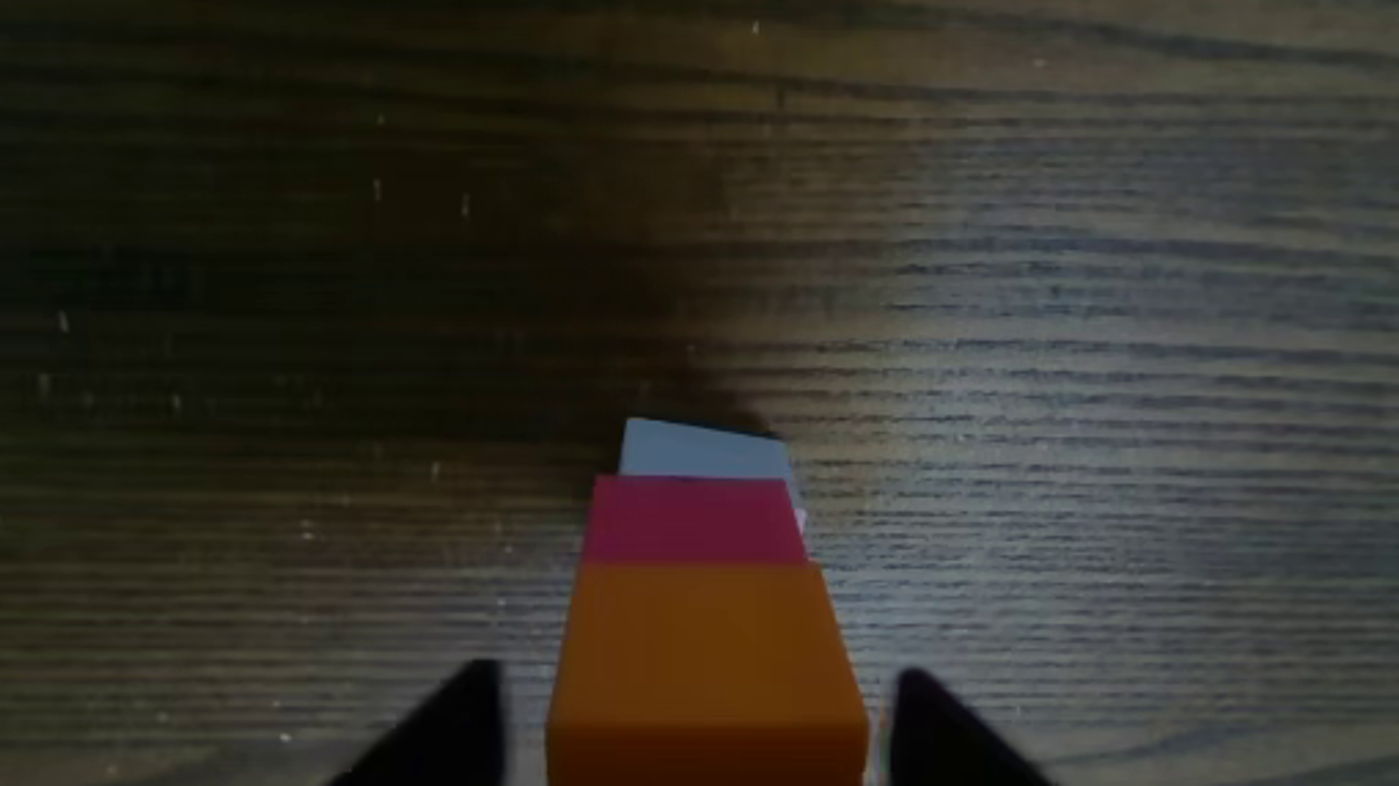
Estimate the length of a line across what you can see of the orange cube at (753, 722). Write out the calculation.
Physical size ≈ 2.5 cm
Endpoints: (548, 722), (867, 722)
Apparent size = 867 − 548 = 319 px
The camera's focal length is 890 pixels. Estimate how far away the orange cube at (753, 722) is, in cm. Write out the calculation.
Depth = focal length × physical size ÷ apparent size = 890 × 2.5 ÷ 319 = 7.0 cm
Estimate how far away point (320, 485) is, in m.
0.14
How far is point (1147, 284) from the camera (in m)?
0.14
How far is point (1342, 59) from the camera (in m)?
0.13
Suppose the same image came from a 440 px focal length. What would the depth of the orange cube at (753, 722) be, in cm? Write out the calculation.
Depth = focal length × physical size ÷ apparent size = 440 × 2.5 ÷ 319 = 3.4 cm
